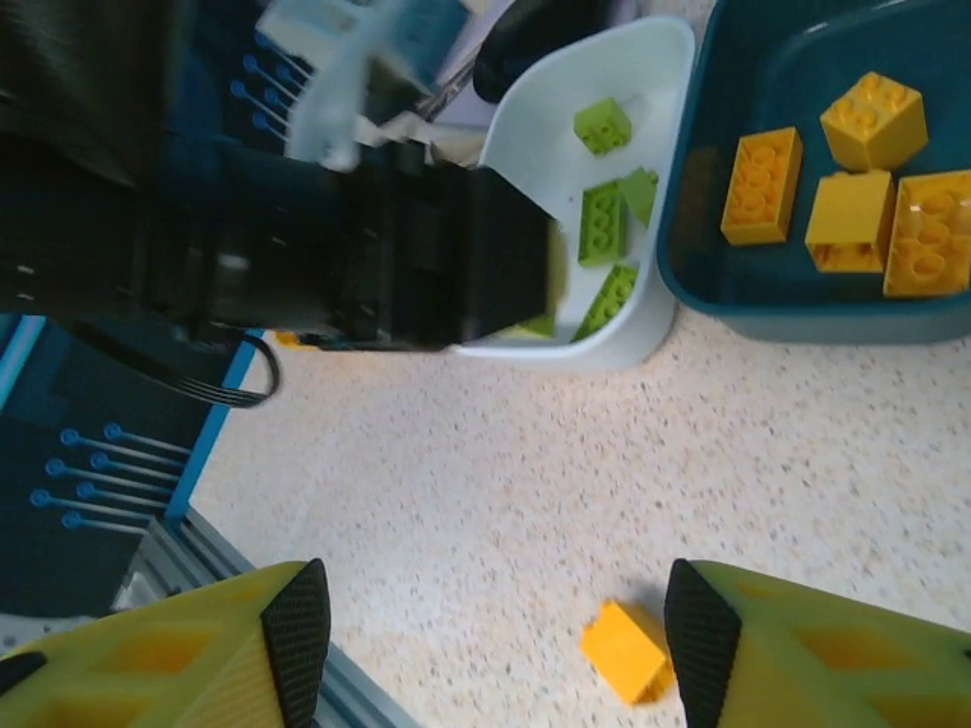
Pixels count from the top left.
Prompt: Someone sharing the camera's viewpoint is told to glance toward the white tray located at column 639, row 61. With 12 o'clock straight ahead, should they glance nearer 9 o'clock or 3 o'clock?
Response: 3 o'clock.

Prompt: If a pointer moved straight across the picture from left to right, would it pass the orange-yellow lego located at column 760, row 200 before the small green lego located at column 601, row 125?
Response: No.

